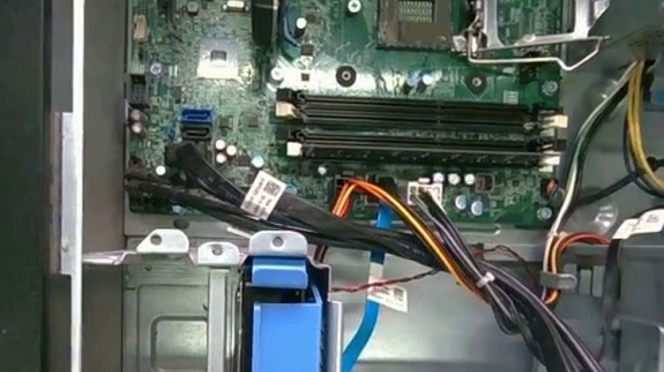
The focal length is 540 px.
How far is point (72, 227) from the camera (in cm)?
14.8
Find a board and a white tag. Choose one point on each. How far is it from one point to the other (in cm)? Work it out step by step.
Board: at (197, 58), depth ≈ 29.3 cm
White tag: at (267, 189), depth ≈ 22.8 cm
Offset across the image ≈ 9.1 cm
Depth offset = 29.3 - 22.8 = 6.5 cm
Total distance = √(offset across the image² + depth offset²) = √(9.1² + 6.5²) = 11.2 cm
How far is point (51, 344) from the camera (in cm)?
14.7
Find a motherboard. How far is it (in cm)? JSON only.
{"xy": [309, 58], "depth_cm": 29.7}
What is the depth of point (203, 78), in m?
0.294
